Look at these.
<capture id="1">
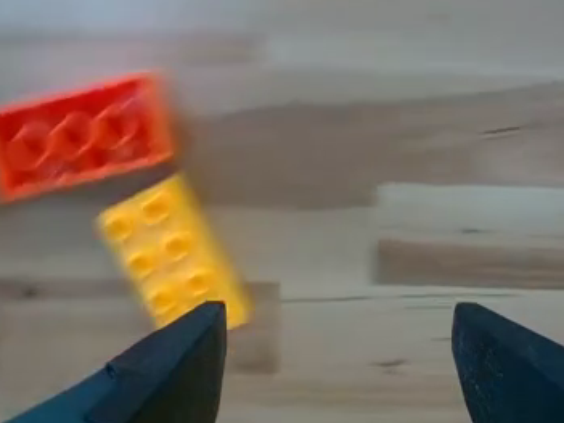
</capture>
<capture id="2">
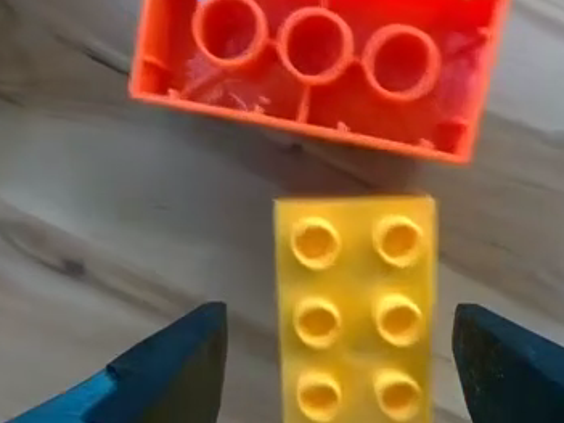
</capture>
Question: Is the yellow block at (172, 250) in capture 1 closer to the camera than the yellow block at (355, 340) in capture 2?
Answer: no

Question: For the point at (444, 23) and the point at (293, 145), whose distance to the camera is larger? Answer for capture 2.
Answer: the point at (293, 145)

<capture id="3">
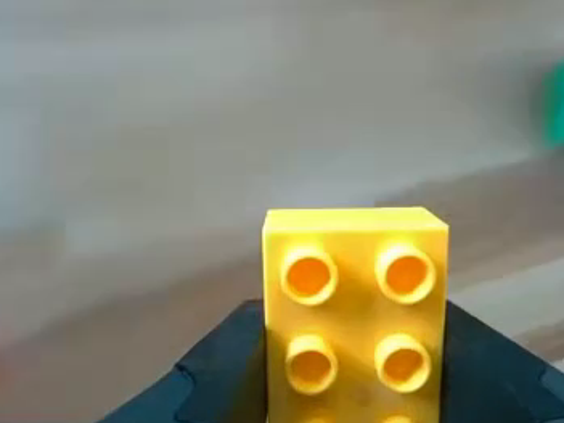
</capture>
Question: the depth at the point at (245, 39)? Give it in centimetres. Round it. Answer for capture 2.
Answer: 10 cm

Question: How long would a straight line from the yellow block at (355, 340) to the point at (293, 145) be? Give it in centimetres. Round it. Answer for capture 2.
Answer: 5 cm

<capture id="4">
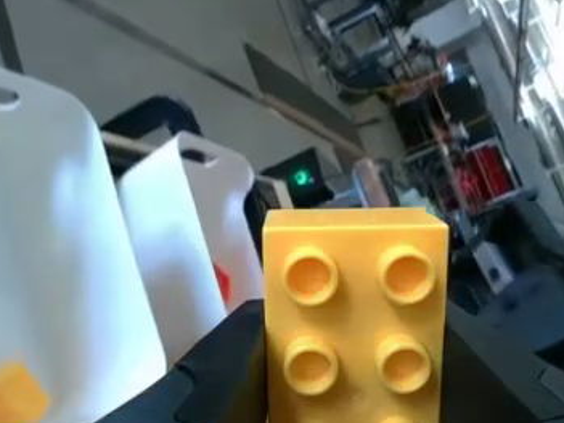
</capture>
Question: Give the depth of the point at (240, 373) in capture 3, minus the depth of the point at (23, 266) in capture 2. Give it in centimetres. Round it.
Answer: -6 cm

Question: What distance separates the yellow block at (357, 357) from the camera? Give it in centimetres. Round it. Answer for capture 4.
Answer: 9 cm

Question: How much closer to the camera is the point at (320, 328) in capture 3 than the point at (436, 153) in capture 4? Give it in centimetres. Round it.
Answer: 510 cm

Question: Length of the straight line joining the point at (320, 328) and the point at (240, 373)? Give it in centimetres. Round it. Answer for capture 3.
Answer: 2 cm

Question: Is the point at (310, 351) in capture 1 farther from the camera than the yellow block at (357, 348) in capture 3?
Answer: yes

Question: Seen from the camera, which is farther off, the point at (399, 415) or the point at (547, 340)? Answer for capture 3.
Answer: the point at (547, 340)

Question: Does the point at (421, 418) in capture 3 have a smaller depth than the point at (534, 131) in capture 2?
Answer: yes

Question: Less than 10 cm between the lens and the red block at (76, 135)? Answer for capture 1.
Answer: no

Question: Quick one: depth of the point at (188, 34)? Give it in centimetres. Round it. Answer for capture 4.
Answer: 304 cm

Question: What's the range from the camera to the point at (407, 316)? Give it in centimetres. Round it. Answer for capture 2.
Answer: 10 cm

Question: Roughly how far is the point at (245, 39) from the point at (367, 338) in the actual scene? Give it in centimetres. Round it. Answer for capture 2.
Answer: 6 cm

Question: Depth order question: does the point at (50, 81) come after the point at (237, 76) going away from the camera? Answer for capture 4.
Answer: no

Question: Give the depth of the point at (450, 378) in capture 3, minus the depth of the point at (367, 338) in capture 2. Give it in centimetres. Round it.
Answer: -2 cm

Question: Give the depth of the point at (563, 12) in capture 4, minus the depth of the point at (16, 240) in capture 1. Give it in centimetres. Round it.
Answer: 437 cm

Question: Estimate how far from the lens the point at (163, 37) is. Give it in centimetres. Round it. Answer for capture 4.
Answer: 274 cm

